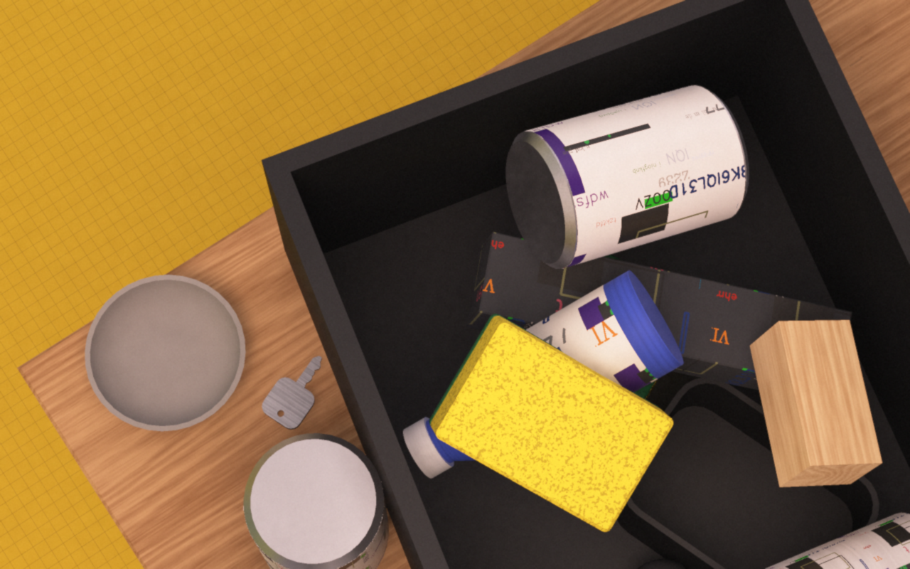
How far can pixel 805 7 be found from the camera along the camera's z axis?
1150 mm

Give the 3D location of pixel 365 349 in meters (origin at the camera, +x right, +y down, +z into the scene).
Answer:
(-0.053, 0.038, 1.272)

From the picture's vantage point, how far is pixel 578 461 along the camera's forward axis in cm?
109.2

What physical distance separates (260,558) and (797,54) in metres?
0.414

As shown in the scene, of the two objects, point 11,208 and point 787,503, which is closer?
point 787,503

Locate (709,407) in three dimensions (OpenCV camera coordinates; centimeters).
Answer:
(14.7, 7.1, 125.6)

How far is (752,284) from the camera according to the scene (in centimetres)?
128.3

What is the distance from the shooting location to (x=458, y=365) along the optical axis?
1270 mm

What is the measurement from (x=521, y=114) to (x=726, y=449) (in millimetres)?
234

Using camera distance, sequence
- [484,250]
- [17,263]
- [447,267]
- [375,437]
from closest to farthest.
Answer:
[375,437], [484,250], [447,267], [17,263]

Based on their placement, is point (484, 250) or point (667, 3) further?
point (667, 3)

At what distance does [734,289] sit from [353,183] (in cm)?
21.4

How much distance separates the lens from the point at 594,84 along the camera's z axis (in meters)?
1.185

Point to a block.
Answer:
[815,403]

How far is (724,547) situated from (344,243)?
28.3cm

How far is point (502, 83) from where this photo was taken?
1.138 meters

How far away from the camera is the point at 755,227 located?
1292 millimetres

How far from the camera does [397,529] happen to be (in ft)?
4.002

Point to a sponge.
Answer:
[549,423]
